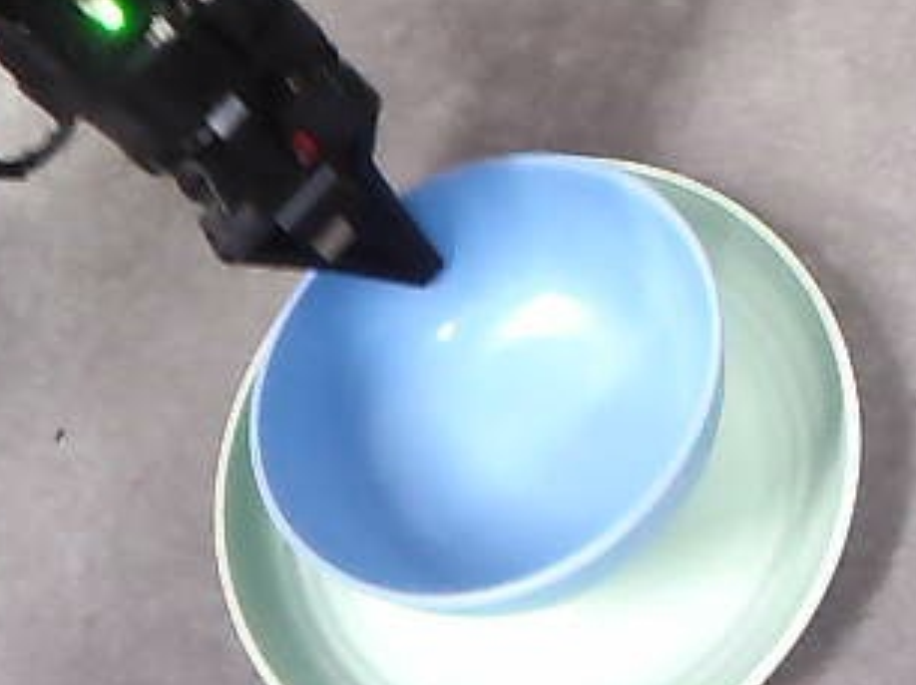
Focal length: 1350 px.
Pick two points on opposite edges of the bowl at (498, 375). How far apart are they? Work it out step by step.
Physical size: about 13.7 cm
Opposite edges: (301, 553), (690, 229)
Size in pixels = sqrt((690 - 301)^2 + (553 - 229)^2) = 506 px
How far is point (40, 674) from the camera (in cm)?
44.5
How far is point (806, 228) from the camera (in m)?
0.437
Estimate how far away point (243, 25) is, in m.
0.333
